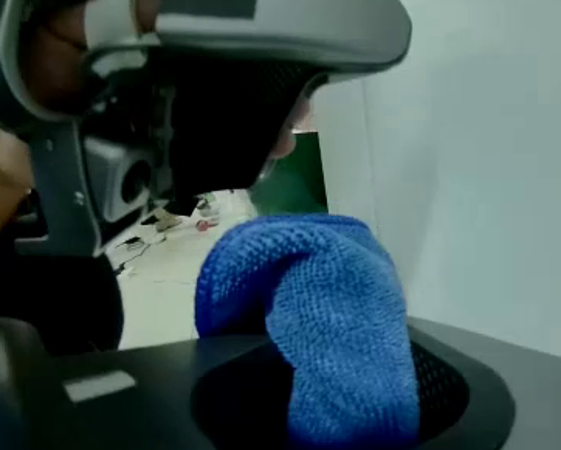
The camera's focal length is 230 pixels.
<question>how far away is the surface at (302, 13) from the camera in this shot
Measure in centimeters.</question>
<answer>4.9</answer>
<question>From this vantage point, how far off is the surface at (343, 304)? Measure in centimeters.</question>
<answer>5.9</answer>
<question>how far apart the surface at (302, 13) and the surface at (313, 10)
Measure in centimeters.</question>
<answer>0.3</answer>
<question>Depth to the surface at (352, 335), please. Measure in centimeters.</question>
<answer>5.6</answer>
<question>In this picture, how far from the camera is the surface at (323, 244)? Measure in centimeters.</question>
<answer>6.3</answer>
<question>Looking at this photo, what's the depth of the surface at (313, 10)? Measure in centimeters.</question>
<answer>4.9</answer>
